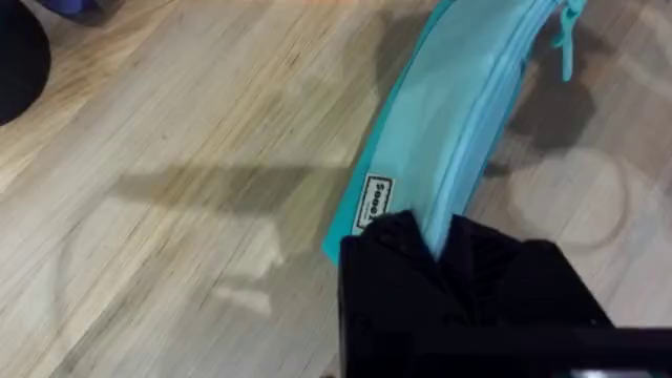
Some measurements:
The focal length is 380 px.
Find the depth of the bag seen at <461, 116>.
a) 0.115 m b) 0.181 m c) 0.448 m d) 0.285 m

b)

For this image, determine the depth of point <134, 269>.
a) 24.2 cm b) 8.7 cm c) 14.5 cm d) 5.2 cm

a)

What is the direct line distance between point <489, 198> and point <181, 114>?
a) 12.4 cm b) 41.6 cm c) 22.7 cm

c)

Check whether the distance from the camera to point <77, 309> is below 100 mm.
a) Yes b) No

b)

